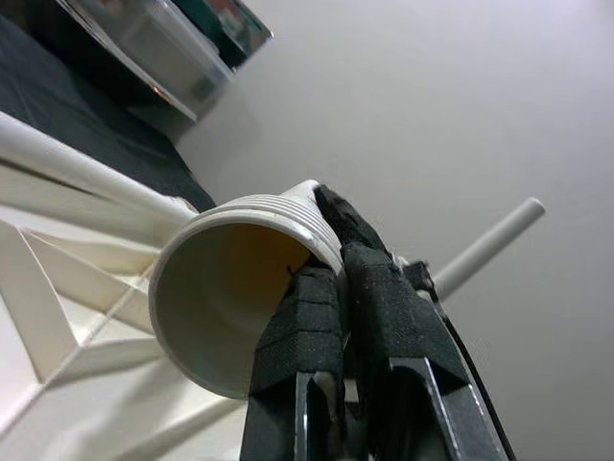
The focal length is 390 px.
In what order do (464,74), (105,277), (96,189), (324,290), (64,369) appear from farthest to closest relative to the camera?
1. (464,74)
2. (96,189)
3. (105,277)
4. (64,369)
5. (324,290)

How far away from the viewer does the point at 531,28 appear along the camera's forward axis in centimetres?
81.1

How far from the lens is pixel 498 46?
0.819 m

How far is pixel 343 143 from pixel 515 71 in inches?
15.15

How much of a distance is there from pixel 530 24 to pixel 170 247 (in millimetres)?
975

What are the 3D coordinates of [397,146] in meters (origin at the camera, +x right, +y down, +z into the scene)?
(0.184, -0.183, 0.833)

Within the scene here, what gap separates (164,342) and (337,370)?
0.055 meters

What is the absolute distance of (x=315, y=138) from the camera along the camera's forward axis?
866 mm

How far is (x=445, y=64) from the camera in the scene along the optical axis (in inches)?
32.75

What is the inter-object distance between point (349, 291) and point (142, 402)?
27.3 centimetres

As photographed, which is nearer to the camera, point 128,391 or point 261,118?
point 128,391

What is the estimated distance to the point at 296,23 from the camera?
910mm

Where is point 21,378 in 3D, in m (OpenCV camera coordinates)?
(-0.174, 0.088, 0.233)

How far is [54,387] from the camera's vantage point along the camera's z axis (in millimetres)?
244

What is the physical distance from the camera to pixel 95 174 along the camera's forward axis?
14.84 inches

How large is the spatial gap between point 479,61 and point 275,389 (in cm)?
92.6

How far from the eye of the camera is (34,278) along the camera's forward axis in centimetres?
26.9

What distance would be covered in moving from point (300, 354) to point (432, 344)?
22 millimetres

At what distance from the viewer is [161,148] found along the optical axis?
831mm

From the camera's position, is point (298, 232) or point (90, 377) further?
point (90, 377)

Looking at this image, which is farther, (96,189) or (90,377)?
(96,189)

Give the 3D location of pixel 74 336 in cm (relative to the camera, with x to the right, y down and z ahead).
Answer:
(-15.8, 6.9, 25.9)

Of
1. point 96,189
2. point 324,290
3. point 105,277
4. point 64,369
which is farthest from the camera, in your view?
point 96,189
